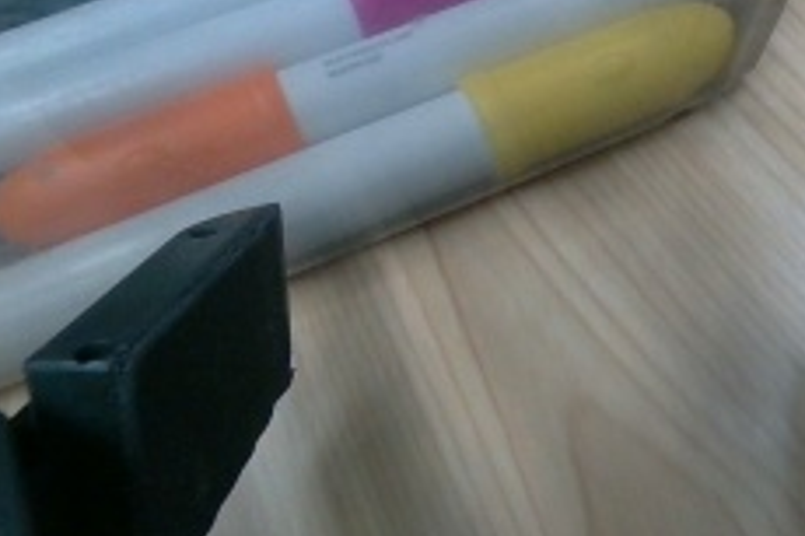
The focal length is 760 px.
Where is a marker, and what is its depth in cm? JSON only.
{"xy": [152, 155], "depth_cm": 10.6}
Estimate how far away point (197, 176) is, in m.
0.107
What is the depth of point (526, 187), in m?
0.133
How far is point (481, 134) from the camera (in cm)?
12.2
